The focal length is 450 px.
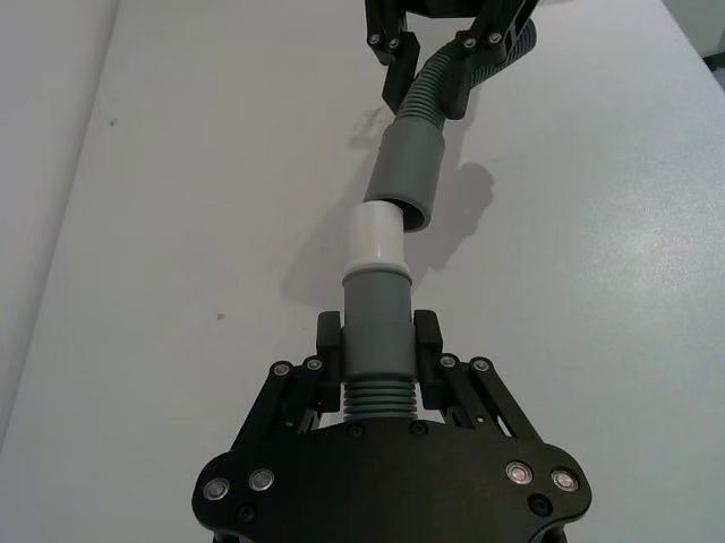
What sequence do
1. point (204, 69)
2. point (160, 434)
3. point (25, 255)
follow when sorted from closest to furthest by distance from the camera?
point (160, 434) < point (25, 255) < point (204, 69)

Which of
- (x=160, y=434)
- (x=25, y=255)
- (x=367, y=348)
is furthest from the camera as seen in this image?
(x=25, y=255)

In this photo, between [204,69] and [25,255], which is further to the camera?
[204,69]

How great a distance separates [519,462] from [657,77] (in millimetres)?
324

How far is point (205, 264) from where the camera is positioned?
295 mm

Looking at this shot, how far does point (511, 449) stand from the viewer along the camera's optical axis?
10.0cm

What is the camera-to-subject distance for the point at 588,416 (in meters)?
0.200

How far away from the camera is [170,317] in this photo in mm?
274

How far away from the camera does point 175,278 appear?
0.955 feet

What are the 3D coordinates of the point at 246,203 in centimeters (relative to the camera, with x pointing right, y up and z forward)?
(-8.3, 5.1, 32.2)

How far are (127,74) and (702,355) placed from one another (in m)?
0.546

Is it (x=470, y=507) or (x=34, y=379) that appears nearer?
(x=470, y=507)

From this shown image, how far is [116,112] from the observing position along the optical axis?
428 mm

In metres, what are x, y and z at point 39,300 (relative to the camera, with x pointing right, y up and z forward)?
(-0.222, -0.019, 0.304)

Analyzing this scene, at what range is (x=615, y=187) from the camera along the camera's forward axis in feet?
0.877

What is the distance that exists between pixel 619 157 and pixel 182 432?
30.2 centimetres

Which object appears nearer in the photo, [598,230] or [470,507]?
[470,507]

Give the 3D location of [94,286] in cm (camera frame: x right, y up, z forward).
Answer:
(-18.1, -0.9, 30.0)

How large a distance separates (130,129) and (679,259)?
43.6 centimetres

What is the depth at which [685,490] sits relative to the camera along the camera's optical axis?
0.585 feet

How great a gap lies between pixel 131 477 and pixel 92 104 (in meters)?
0.415

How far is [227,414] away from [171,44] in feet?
1.445

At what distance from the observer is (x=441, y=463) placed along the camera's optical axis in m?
0.096
